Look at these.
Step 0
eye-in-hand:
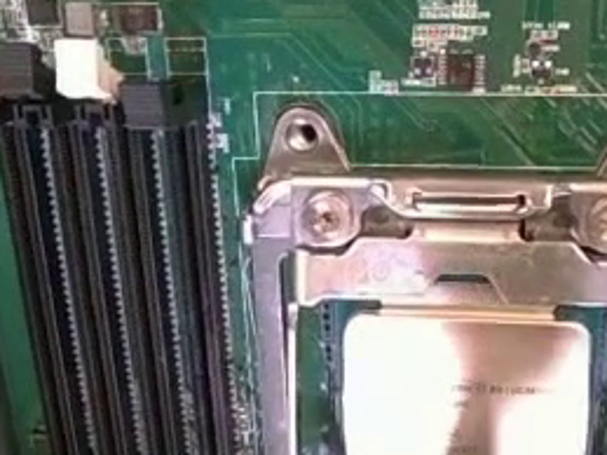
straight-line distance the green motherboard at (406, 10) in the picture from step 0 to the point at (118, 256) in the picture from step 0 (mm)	67
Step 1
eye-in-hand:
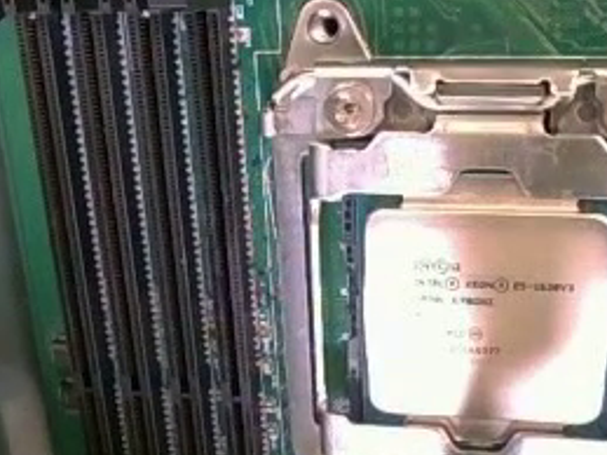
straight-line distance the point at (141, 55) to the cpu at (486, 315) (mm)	74
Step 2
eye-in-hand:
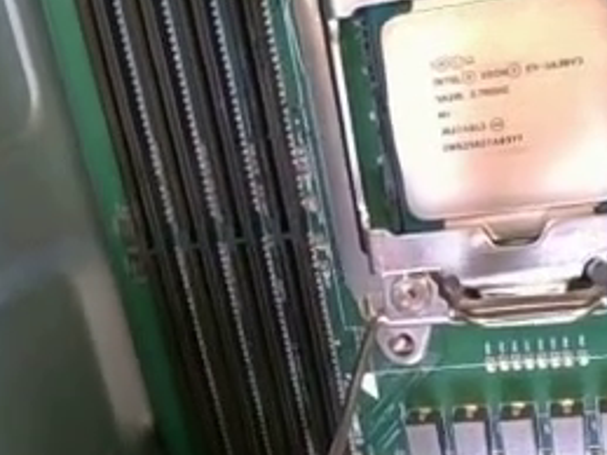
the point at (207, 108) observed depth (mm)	192
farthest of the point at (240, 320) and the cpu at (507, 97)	point at (240, 320)
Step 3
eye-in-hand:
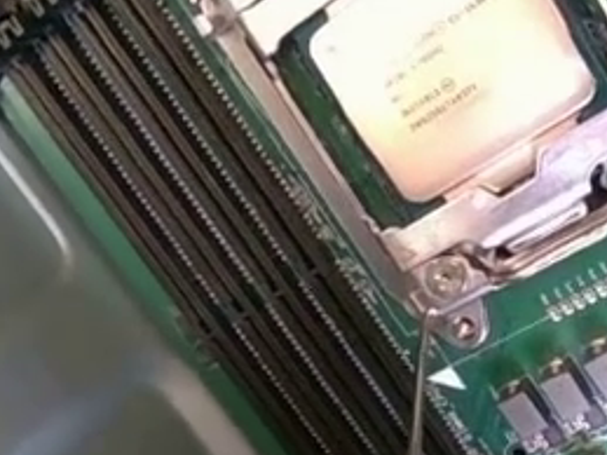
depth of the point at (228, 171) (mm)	203
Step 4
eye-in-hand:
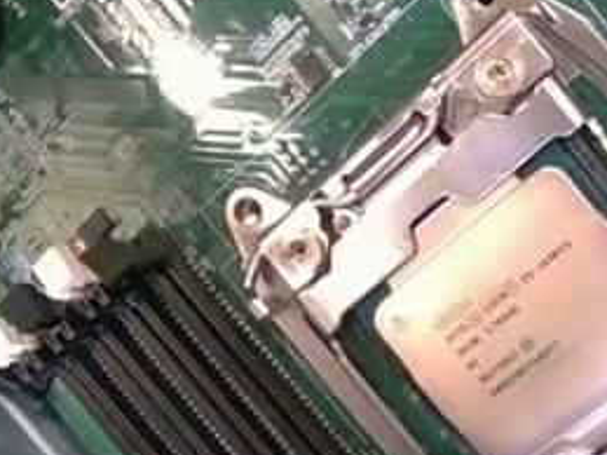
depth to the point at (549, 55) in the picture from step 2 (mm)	167
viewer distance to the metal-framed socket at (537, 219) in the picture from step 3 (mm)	177
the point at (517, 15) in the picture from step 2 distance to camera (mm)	168
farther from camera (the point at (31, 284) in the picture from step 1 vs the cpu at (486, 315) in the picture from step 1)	point at (31, 284) in the picture from step 1
